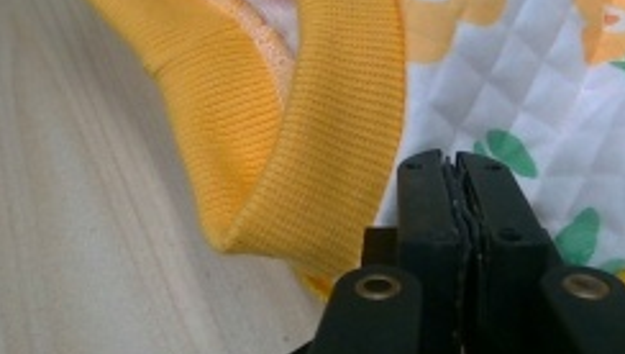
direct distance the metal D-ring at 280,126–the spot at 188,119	not visible
measured depth of the ribbed yellow collar at 280,60	10 cm
depth of the spot at 321,55	9 cm
